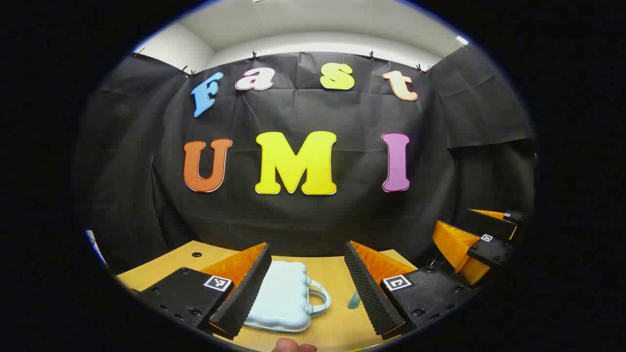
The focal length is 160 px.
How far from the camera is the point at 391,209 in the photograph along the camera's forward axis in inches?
24.64

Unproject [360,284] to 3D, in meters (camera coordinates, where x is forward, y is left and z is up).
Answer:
(0.080, -0.033, -0.082)

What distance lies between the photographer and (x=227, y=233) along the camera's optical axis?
592 mm

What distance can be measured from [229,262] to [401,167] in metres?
0.722

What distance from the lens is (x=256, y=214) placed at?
0.599 meters

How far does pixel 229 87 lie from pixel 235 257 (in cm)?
89.1

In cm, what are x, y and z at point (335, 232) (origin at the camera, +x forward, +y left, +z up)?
(61.3, -9.7, -25.6)

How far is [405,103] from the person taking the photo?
64.2 centimetres

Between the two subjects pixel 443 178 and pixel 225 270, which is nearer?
pixel 225 270

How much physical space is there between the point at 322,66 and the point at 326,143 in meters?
0.509

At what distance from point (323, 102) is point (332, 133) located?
17.8 cm

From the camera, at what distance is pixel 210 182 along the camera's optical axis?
1.944 ft

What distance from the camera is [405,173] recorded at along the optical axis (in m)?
0.627

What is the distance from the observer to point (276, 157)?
1.979 feet

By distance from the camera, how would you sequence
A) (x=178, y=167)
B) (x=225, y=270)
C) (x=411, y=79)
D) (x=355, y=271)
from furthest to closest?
(x=411, y=79)
(x=178, y=167)
(x=355, y=271)
(x=225, y=270)

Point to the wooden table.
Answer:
[337,325]

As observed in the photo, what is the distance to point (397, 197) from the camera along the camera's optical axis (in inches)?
24.70

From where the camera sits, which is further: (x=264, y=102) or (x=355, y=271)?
(x=264, y=102)
